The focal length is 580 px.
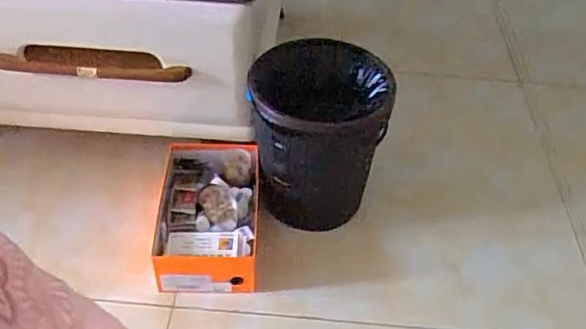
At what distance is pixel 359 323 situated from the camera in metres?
1.021

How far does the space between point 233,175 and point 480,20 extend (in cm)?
88.3

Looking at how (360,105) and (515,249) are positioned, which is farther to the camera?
(515,249)

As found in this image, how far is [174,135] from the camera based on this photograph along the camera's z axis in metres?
1.194

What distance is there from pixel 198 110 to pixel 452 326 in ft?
2.047

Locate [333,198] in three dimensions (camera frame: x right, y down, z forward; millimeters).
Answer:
(79, 66, 1115)

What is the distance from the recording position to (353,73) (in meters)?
1.061

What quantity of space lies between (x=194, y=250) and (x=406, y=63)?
0.861 meters

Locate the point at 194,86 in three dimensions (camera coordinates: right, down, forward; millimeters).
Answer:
(-187, -148, 1099)

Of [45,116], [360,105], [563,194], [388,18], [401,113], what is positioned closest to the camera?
[360,105]

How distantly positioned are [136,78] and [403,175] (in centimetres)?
67.2

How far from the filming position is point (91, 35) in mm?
1031

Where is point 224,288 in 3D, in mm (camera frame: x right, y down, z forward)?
(-125, 224, 1047)

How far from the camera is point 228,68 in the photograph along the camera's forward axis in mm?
1064

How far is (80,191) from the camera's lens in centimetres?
119.0

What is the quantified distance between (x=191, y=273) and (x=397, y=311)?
37.4 centimetres

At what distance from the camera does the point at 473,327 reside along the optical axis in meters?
1.022

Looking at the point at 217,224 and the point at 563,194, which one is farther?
the point at 563,194

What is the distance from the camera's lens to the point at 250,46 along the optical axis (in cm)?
103.9

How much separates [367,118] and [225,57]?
0.921ft

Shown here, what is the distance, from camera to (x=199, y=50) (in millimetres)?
1045

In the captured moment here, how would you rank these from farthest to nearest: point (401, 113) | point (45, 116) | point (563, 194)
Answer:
1. point (401, 113)
2. point (563, 194)
3. point (45, 116)

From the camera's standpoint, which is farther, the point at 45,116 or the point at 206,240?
the point at 45,116
